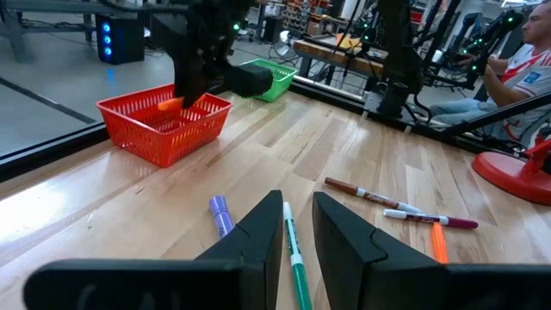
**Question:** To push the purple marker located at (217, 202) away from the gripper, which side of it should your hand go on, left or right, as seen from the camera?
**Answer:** right

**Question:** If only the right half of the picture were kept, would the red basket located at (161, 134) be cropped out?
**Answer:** yes

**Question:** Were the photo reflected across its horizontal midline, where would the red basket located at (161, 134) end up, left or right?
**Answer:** left

